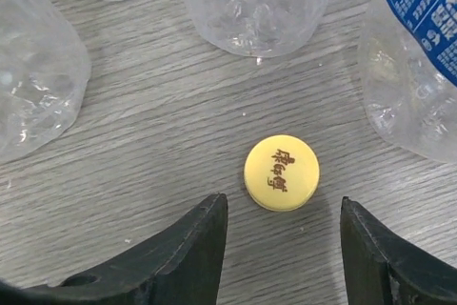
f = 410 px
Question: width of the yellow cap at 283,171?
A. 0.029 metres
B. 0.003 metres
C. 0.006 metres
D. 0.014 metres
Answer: A

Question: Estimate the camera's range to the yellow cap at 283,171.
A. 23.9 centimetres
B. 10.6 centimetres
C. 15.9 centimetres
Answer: C

